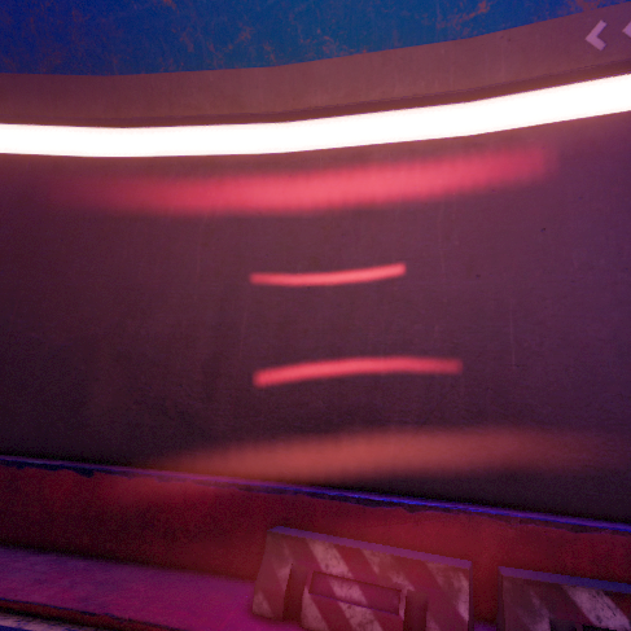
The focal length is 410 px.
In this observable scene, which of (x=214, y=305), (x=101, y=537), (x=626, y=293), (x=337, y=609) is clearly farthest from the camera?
(x=214, y=305)

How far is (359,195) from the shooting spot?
25.9 ft

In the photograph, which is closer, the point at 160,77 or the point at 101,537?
the point at 101,537

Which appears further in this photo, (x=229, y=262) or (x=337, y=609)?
(x=229, y=262)

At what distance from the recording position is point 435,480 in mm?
6189

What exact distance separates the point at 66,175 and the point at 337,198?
20.0 feet

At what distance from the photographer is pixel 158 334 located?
812cm

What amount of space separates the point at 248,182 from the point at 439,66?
14.0 feet

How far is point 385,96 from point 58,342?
26.1 feet

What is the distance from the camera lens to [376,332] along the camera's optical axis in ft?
23.2

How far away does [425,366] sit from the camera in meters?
6.68

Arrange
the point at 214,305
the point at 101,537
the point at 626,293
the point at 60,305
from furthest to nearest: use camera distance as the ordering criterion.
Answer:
the point at 60,305 > the point at 214,305 > the point at 101,537 > the point at 626,293

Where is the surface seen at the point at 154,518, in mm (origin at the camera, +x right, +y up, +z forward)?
(-2483, -3171, 6626)

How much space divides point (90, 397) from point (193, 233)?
12.1 ft

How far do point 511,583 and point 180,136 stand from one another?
397 inches

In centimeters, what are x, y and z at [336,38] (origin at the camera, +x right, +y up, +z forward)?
(42, 535, 801)

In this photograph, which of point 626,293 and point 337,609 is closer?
point 337,609

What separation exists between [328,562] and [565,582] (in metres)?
2.52

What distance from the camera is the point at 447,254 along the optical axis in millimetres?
7077

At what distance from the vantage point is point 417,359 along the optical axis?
6.75 meters

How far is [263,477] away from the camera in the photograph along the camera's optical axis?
22.9 ft

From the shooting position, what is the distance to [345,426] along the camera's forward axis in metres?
6.80

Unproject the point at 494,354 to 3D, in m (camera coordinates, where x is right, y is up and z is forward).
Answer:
(2.84, -0.62, 6.38)
